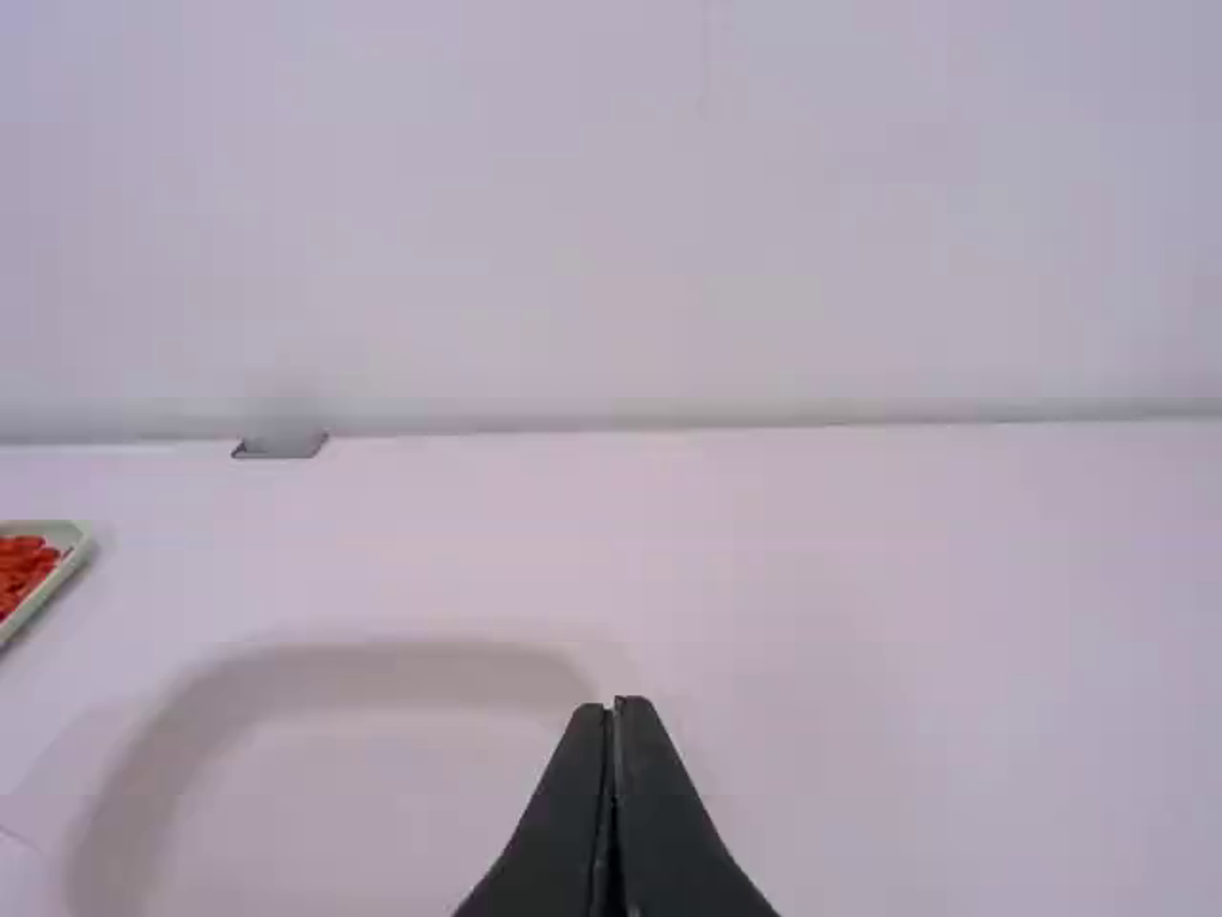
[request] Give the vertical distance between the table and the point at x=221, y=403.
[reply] Its height is 2.1 cm.
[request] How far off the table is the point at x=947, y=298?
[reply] Its height is 9.3 cm.
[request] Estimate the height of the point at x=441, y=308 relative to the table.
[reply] Its height is 9.3 cm.
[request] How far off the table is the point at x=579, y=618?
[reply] Its height is 0.0 cm.
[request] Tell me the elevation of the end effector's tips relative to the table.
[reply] The tips are 18.8 cm up.
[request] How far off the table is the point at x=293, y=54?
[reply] It's 25.7 cm up.
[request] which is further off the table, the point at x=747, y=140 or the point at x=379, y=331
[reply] It's the point at x=747, y=140.
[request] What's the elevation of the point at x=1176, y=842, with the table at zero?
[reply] Its height is 0.0 cm.
